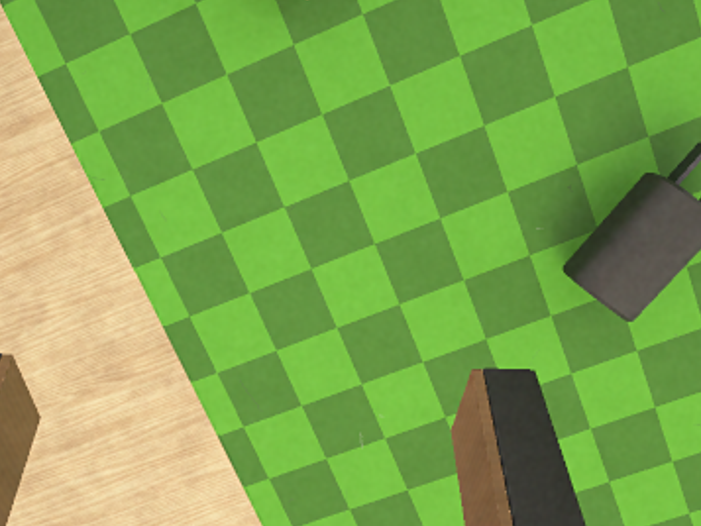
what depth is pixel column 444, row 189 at 23.2cm
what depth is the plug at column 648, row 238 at 21.5cm
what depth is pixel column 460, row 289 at 24.2cm
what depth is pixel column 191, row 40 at 21.8cm
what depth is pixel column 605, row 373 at 25.2cm
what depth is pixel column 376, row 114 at 22.5cm
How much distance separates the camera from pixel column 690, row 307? 24.5cm
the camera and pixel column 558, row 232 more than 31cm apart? no
